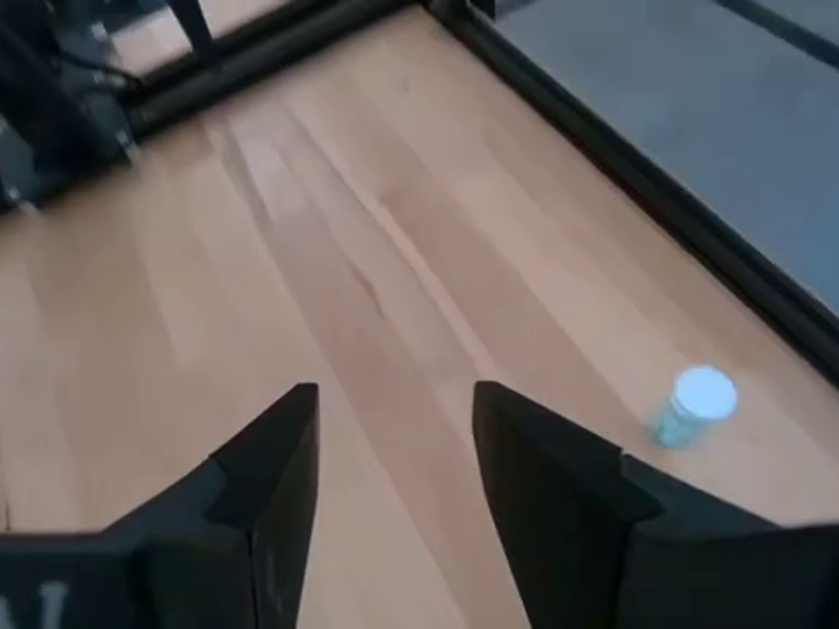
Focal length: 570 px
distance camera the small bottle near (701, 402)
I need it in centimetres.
Approx. 26.4 cm

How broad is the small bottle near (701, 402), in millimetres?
Approx. 24 mm

